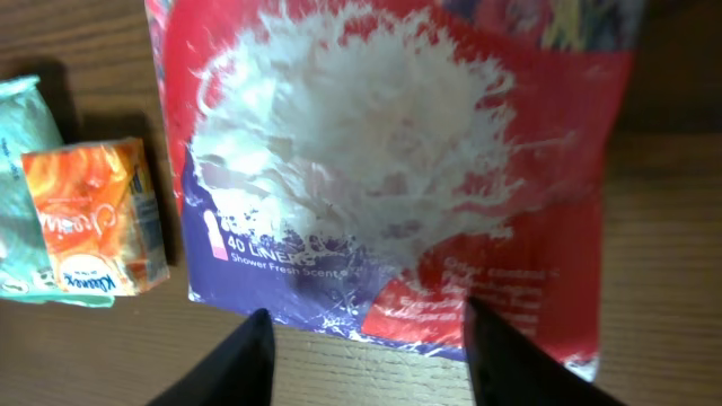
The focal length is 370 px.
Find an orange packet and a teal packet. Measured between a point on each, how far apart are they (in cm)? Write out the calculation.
Orange packet: at (88, 179), depth ≈ 16.4 cm
Teal packet: at (28, 130), depth ≈ 17.7 cm
Difference across the image ≈ 4.6 cm
Depth difference = 17.7 − 16.4 = 1.3 cm
Distance = √(difference across the image² + depth difference²) = √(4.6² + 1.3²) = 4.8 cm
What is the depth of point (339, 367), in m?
0.181
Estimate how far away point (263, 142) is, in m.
0.090
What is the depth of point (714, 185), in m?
0.114
